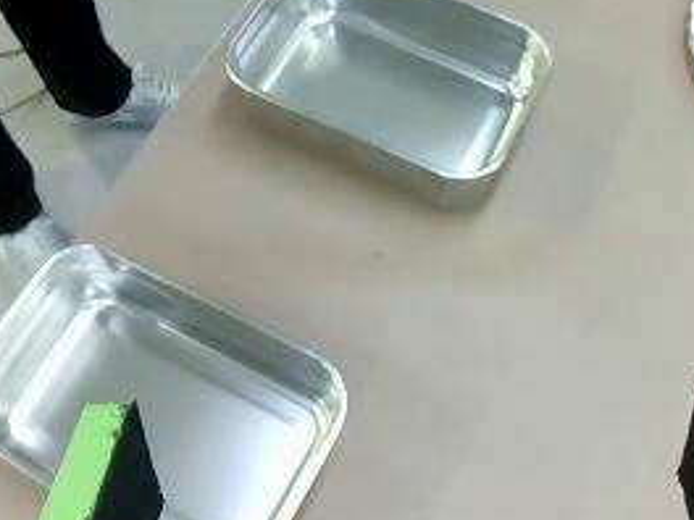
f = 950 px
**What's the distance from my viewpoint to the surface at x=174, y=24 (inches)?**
70.4

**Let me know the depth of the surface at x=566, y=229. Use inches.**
23.0

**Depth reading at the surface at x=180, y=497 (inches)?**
20.0

